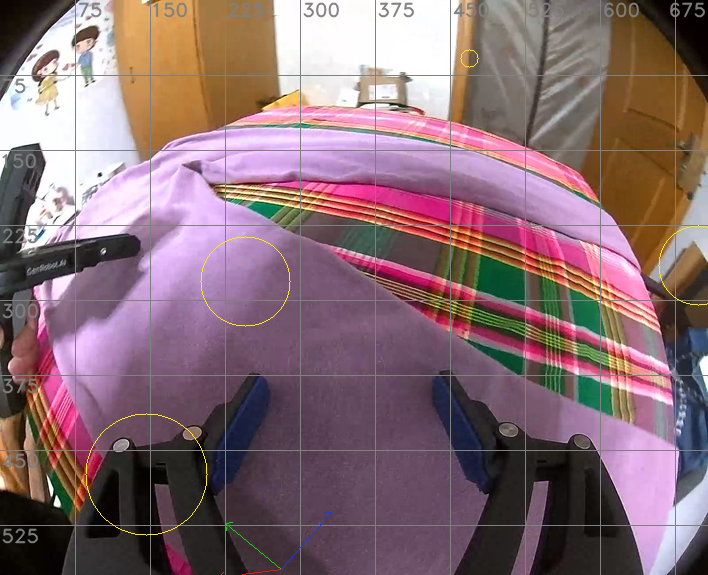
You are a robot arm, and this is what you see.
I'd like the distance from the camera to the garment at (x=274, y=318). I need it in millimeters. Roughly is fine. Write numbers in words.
One hundred thirty-three millimetres.
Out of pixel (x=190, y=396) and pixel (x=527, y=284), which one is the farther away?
Pixel (x=527, y=284).
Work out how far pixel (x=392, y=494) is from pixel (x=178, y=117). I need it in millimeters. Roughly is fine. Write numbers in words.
One thousand three hundred ninety-six millimetres.
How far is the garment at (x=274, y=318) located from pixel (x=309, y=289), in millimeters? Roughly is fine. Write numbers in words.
Twenty-four millimetres.
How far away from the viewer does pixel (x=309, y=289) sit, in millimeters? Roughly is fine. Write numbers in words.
One hundred forty-three millimetres.
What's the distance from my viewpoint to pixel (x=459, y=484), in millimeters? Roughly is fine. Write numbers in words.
Eighty-three millimetres.
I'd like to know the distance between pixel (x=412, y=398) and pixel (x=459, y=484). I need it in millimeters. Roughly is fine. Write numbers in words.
Forty-two millimetres.
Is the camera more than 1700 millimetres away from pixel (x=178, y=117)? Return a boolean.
False
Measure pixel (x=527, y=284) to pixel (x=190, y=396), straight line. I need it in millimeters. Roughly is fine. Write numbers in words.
Two hundred eight millimetres.
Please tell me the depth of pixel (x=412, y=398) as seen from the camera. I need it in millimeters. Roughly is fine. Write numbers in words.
One hundred seven millimetres.
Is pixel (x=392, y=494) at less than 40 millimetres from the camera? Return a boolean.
False
